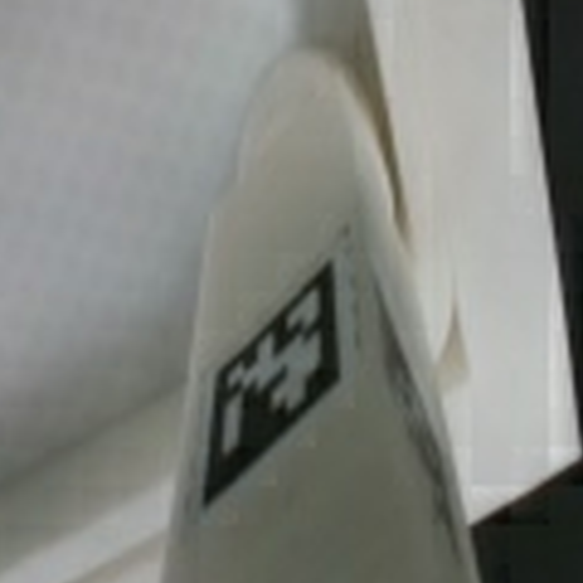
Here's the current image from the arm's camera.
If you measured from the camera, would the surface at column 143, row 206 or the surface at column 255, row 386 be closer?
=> surface at column 255, row 386
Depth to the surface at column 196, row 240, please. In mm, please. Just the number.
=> 188
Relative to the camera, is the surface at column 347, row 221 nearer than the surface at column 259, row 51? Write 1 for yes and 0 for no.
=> 1
